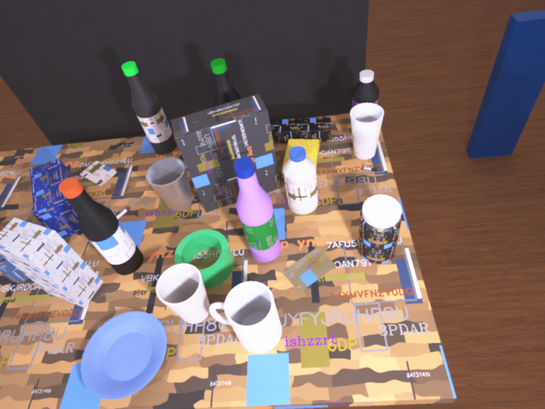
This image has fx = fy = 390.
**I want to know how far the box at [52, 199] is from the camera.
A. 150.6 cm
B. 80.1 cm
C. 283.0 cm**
B.

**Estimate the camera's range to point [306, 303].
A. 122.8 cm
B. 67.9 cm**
B.

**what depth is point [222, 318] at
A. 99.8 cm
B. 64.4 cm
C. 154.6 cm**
B.

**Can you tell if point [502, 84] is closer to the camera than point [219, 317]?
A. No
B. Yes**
A.

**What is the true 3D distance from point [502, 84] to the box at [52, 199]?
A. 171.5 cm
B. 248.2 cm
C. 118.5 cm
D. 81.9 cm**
A.

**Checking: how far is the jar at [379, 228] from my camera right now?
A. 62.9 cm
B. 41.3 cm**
A.

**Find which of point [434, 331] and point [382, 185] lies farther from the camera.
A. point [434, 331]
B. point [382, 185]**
B.

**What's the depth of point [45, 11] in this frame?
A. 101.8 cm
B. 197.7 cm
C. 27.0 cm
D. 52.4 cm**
A.

